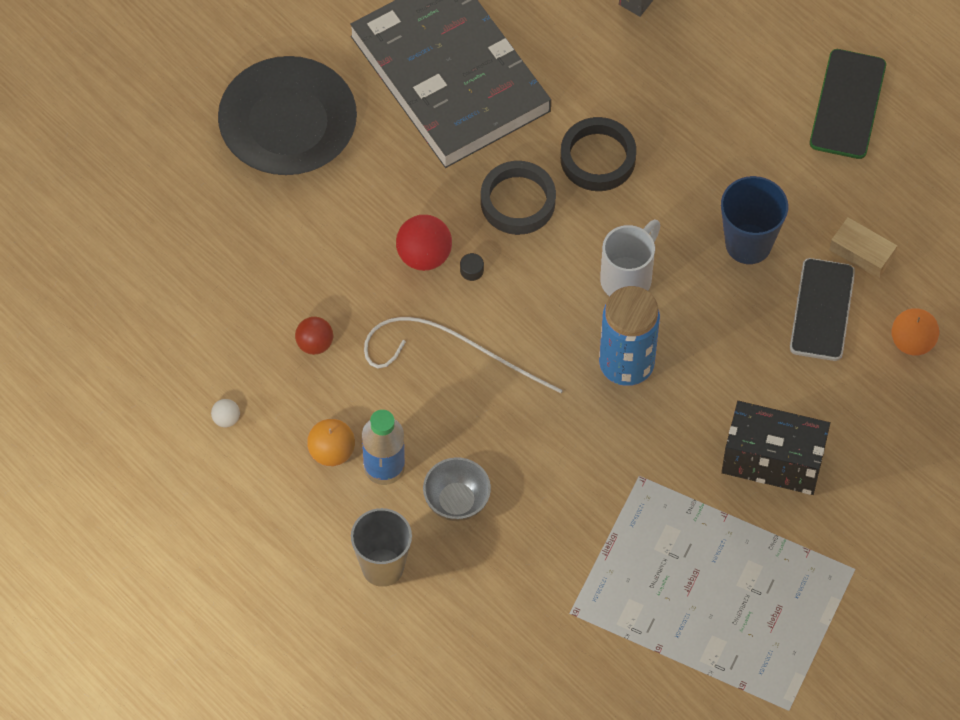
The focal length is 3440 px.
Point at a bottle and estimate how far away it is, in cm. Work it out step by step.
Pixel: (383, 448)
Opposite edges: (363, 448), (403, 446)
Span in the image = sqrt((403 - 363)^2 + (448 - 446)^2) = 40 px
Actual span: about 5.0 cm
Depth = focal length * actual span / span in the image = 3440 * 5.0 / 40 = 430.0 cm
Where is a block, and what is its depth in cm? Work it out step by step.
Pixel: (863, 247)
Opposite edges: (837, 232), (889, 263)
Span in the image = sqrt((889 - 837)^2 + (263 - 232)^2) = 61 px
Actual span: about 8.0 cm
Depth = focal length * actual span / span in the image = 3440 * 8.0 / 61 = 451.1 cm
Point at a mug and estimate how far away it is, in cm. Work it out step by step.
Pixel: (628, 257)
Opposite edges: (602, 255), (653, 259)
Span in the image = sqrt((653 - 602)^2 + (259 - 255)^2) = 51 px
Actual span: about 6.8 cm
Depth = focal length * actual span / span in the image = 3440 * 6.8 / 51 = 458.7 cm
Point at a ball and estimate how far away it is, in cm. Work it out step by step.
Pixel: (314, 335)
Opposite edges: (314, 316), (314, 354)
Span in the image = 354 - 316 = 38 px
Actual span: about 4.9 cm
Depth = focal length * actual span / span in the image = 3440 * 4.9 / 38 = 443.6 cm
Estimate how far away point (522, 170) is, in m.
4.546
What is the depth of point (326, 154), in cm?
456.0
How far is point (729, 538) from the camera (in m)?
4.326
